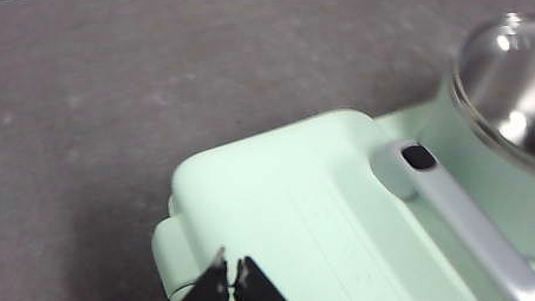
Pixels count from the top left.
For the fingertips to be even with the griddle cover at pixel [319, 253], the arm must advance 0.184 meters.
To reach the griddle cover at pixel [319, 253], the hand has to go right.
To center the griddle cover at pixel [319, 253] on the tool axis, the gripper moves 0.052 meters to the right and 0.108 meters down.
